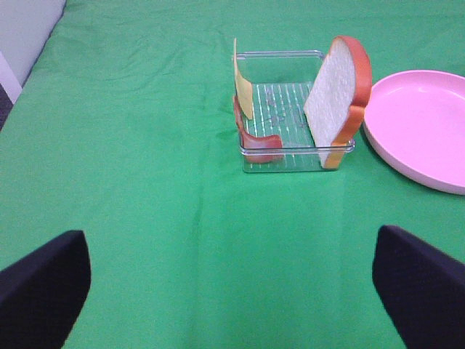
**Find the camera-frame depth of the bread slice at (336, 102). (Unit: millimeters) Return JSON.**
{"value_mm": 409}

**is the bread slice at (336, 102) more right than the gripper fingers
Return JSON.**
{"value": true}

